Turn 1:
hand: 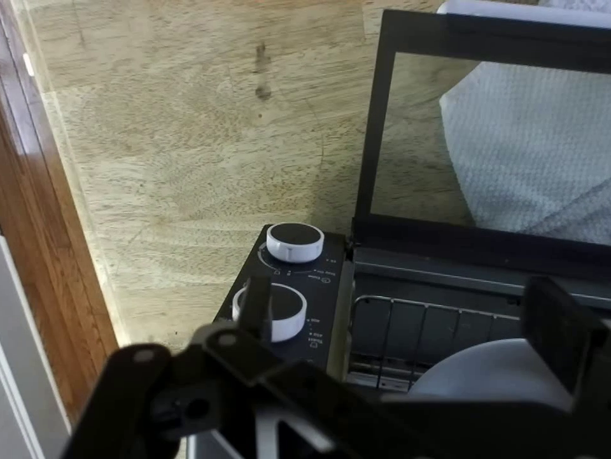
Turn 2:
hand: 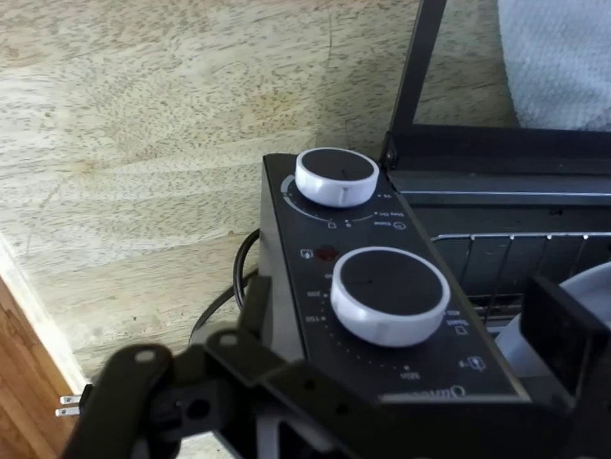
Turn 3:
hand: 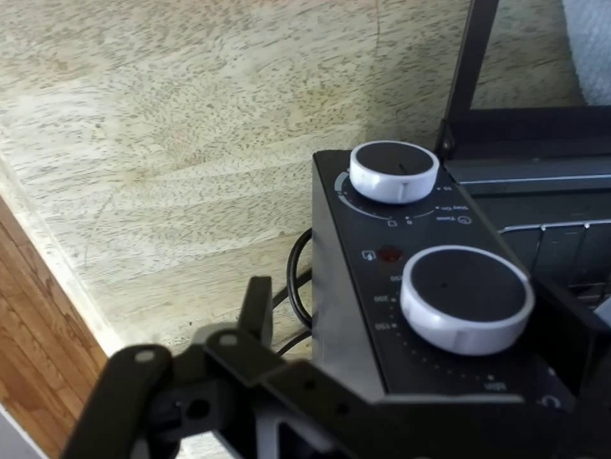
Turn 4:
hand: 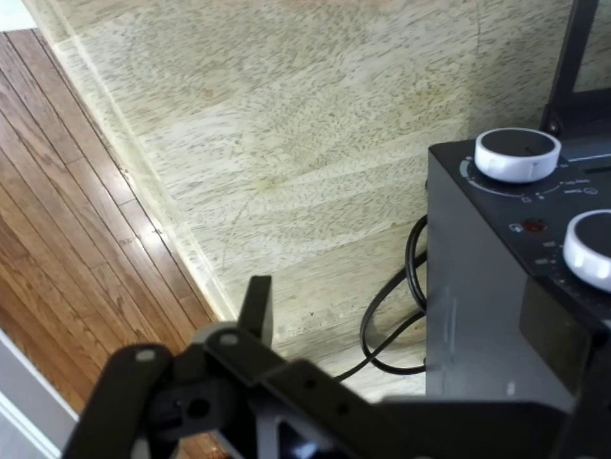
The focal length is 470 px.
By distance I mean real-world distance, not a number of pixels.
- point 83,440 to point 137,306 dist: 137.5 centimetres
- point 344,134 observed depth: 30.7 centimetres
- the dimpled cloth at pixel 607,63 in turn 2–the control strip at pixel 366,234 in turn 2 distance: 20.1 centimetres
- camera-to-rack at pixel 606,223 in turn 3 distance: 23.7 centimetres
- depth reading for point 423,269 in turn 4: 35.8 centimetres
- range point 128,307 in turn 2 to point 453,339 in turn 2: 24.3 centimetres
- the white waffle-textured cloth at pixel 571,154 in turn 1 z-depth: 34.5 centimetres
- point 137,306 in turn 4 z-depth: 136.8 centimetres
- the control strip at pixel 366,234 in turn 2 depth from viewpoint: 21.7 centimetres
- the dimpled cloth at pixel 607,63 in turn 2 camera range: 28.6 centimetres
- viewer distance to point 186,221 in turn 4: 32.2 centimetres
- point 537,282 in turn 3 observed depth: 15.1 centimetres
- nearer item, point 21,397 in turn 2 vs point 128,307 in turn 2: point 128,307 in turn 2
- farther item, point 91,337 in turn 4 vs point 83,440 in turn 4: point 91,337 in turn 4
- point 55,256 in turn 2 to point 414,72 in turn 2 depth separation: 5.3 centimetres
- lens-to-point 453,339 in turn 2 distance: 16.9 centimetres
